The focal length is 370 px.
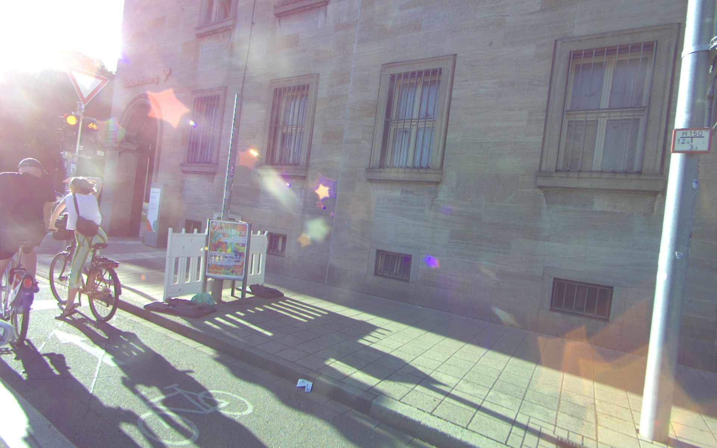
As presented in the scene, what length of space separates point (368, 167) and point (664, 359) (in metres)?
5.87

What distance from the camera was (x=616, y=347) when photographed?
554 centimetres

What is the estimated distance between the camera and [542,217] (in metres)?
6.18

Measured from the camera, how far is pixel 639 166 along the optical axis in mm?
5782

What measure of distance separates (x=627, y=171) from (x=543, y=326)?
104 inches

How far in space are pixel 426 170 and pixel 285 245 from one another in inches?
160

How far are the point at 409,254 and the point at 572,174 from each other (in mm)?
3150

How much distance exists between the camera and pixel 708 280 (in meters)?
5.01

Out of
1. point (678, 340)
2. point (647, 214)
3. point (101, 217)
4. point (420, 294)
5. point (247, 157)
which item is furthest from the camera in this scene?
point (247, 157)

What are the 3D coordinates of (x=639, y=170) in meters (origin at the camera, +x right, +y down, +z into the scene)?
(4.37, -0.97, 5.77)

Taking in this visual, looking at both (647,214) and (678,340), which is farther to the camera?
(647,214)

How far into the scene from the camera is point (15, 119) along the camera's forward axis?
105 feet

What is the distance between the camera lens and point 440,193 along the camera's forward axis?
23.4ft

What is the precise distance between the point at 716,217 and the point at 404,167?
486 cm

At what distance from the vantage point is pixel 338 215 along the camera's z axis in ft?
27.3

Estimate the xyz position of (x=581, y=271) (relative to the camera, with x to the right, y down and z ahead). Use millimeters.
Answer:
(3511, 569, 5848)

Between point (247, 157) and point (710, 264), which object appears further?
point (247, 157)

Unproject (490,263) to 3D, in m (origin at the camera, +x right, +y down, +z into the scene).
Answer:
(2.32, 0.50, 6.56)

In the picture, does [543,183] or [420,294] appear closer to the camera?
[543,183]

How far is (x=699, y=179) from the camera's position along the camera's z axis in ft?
10.1

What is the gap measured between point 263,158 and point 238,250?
4.41 meters

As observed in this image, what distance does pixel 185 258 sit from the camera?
5.46 m

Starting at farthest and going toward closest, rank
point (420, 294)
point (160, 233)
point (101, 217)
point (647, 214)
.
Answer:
point (160, 233)
point (420, 294)
point (647, 214)
point (101, 217)
